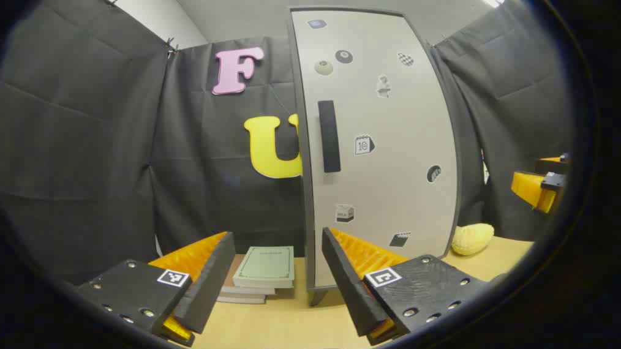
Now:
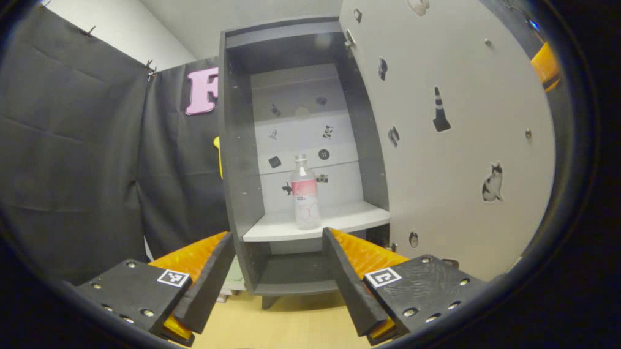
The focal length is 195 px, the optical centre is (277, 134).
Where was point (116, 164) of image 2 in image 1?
[129, 145]
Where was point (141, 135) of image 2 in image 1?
[158, 114]
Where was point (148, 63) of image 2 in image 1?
[169, 41]
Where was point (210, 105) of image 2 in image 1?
[241, 86]
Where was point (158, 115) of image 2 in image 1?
[180, 94]
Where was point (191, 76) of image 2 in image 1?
[219, 55]
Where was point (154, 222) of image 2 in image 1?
[167, 211]
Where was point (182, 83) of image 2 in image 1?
[208, 62]
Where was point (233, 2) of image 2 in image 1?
out of view
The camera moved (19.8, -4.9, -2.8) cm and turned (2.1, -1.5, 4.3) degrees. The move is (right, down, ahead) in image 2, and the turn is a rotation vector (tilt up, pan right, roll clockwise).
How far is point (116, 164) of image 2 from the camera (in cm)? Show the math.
In image 1: (129, 145)
Lens distortion: too large to triangulate
Depth ≈ 80.1 cm
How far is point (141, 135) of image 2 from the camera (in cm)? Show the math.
In image 1: (158, 114)
Lens distortion: too large to triangulate
Depth ≈ 102.5 cm
